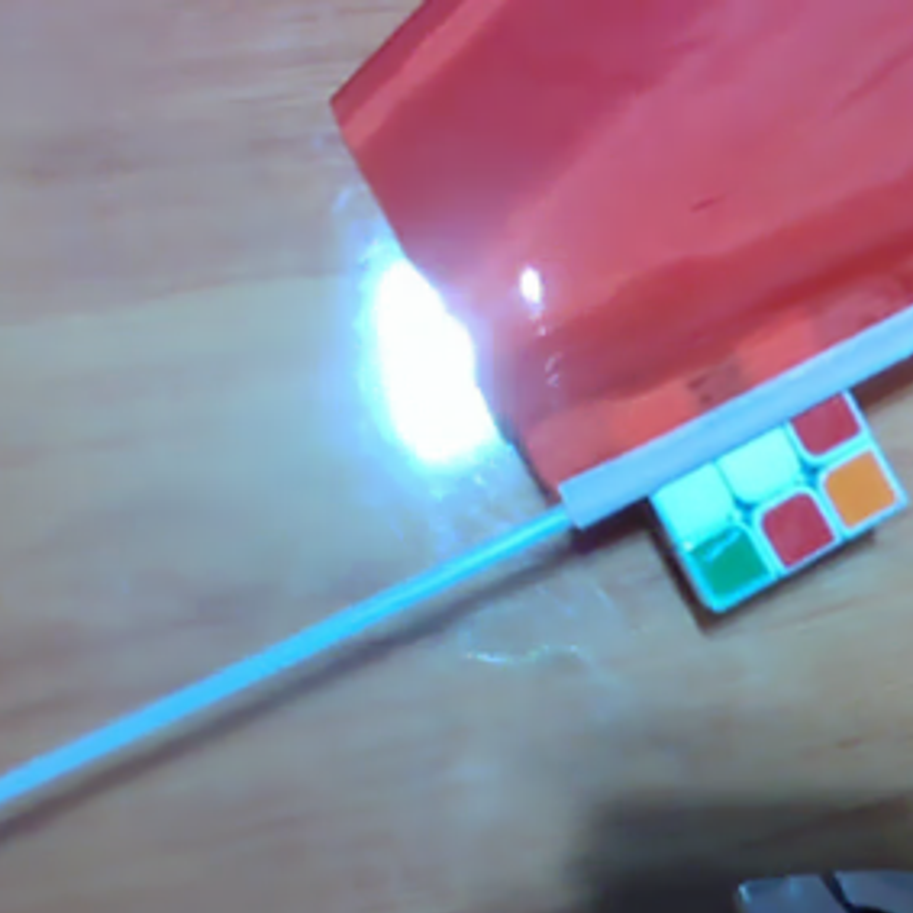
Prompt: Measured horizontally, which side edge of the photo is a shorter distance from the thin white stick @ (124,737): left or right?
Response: left

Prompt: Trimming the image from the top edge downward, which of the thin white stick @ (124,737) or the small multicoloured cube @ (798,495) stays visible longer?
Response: the thin white stick

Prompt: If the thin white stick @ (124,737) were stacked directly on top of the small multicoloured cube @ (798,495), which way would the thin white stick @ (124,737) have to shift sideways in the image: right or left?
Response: right

